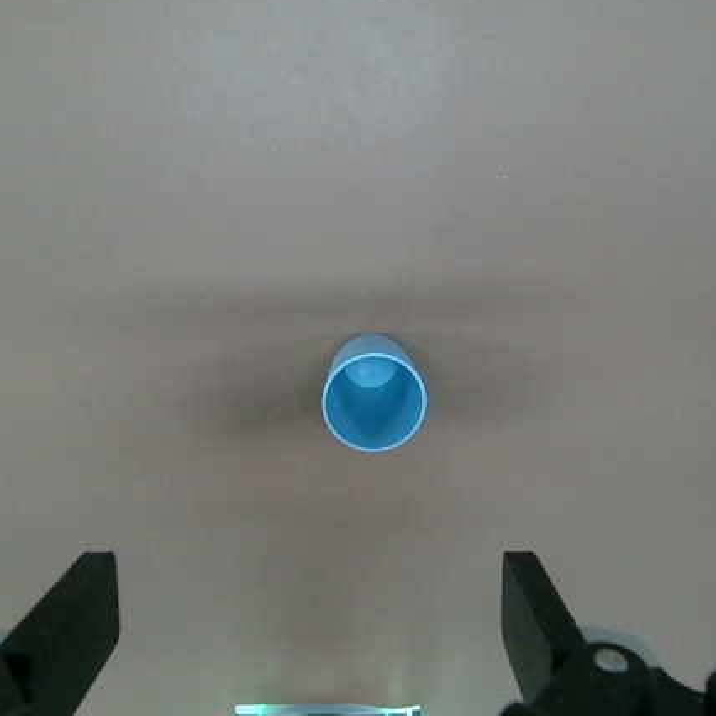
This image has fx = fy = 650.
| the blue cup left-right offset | right by 2.9 cm |
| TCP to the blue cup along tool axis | 41.2 cm |
